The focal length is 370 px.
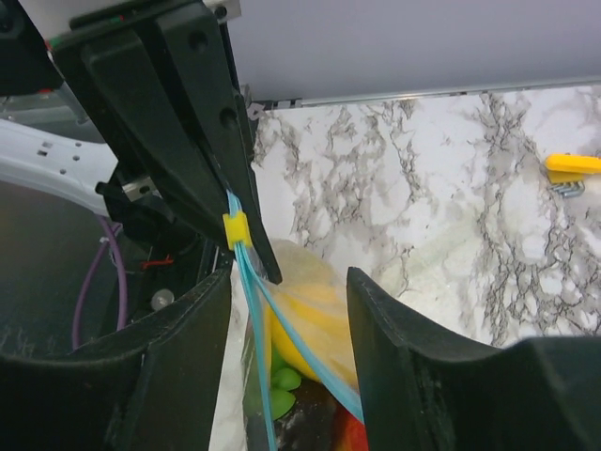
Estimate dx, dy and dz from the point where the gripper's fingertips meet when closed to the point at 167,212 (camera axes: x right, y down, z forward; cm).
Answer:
(-13.9, -3.5, 24.5)

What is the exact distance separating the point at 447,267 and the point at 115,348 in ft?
1.299

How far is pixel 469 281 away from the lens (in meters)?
0.401

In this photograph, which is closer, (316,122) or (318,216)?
(318,216)

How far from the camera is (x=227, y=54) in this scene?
0.161m

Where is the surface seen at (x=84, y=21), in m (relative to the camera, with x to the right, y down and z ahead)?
(-0.082, -0.077, 0.137)

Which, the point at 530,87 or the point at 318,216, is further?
the point at 530,87

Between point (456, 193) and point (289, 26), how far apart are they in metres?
0.329

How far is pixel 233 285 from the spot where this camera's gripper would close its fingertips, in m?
0.315

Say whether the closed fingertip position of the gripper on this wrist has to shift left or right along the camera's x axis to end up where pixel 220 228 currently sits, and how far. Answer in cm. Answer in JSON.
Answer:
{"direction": "left", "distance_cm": 3.2}

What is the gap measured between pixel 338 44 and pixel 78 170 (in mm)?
392

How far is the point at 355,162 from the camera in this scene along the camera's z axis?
0.510m

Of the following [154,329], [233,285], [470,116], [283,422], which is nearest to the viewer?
[154,329]

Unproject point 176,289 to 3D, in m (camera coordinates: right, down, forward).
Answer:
(-0.157, 0.077, 0.454)

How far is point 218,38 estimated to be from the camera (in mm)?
145

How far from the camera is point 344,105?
1.863ft

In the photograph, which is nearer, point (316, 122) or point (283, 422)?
point (283, 422)

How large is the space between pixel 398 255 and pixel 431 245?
4.0 cm

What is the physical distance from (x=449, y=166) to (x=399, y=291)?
0.185 metres

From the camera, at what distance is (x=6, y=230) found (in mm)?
562

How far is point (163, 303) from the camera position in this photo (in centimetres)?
44.7

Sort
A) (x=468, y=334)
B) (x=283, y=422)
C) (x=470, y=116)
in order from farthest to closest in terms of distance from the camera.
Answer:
(x=470, y=116) → (x=468, y=334) → (x=283, y=422)

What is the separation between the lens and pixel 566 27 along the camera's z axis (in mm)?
493

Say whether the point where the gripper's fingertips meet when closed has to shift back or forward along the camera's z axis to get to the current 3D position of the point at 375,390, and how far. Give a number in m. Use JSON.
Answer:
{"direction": "back", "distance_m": 0.060}

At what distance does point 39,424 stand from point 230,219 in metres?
0.119

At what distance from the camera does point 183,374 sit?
0.088m

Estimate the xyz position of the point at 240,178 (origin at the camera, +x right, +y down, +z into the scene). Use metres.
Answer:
(-0.028, -0.022, 0.167)
